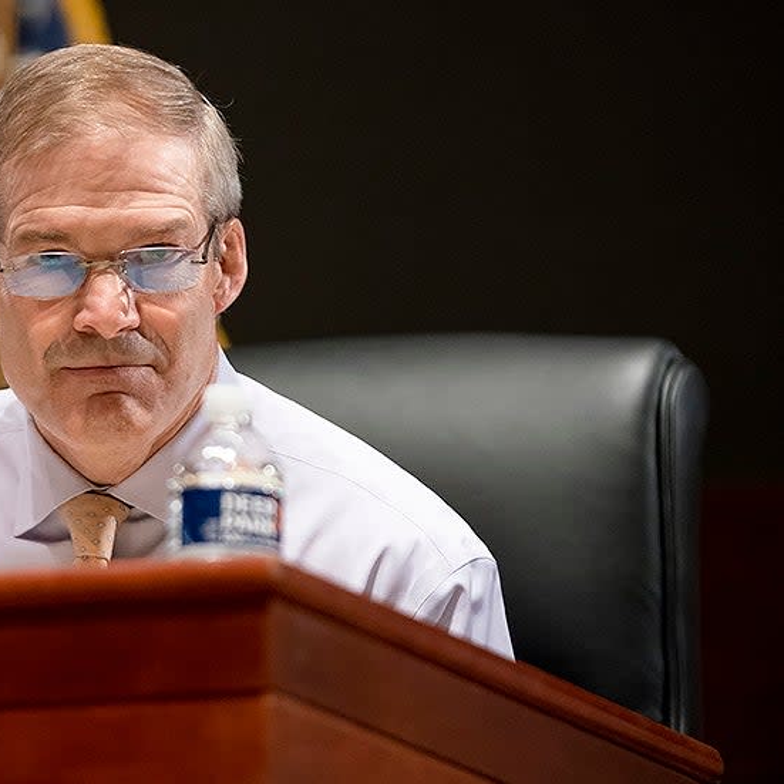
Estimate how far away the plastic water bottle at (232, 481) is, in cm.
453.2
